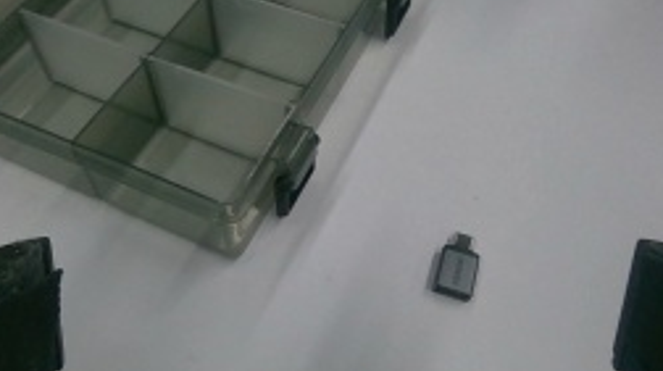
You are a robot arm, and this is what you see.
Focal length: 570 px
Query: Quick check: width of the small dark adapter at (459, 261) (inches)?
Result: 0.6 in
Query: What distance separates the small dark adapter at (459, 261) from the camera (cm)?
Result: 21.7 cm
